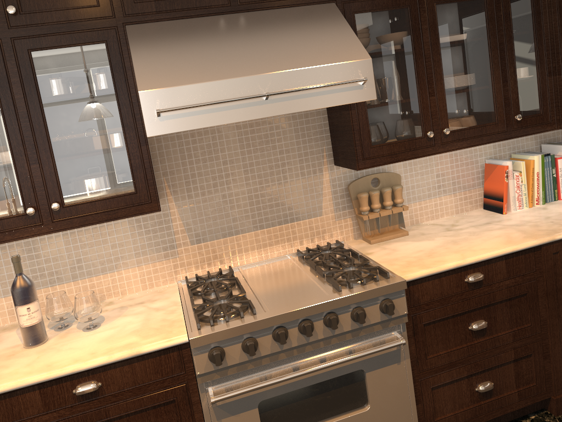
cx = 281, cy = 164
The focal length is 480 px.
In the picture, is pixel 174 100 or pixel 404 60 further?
pixel 404 60

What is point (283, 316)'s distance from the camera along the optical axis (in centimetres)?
189

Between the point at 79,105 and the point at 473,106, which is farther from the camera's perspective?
the point at 473,106

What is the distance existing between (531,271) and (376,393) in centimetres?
93

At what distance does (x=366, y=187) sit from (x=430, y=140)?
42 cm

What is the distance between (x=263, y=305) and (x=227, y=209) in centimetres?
64

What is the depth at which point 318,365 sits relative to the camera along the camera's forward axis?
1.97 m

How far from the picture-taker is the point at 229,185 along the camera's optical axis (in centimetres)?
247

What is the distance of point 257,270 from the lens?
7.99 ft

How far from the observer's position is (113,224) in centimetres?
233

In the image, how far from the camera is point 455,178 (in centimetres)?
282

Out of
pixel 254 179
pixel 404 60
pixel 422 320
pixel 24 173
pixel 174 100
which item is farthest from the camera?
pixel 254 179

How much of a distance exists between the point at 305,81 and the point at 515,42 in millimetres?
1307

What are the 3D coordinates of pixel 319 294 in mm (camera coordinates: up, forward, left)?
(-541, 2023, -159)

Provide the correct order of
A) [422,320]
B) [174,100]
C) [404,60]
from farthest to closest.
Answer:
[404,60] → [422,320] → [174,100]

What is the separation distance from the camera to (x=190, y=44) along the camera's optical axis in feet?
6.36

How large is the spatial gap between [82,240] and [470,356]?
1.89 m

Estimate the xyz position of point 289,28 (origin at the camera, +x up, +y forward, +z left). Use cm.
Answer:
(58, 206, -4)

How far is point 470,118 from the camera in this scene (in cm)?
248

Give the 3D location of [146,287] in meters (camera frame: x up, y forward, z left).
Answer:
(-0.60, 2.40, 0.67)

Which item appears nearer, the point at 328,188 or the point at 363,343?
the point at 363,343

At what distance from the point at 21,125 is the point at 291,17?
119 cm

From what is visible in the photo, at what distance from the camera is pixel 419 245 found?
7.97 feet
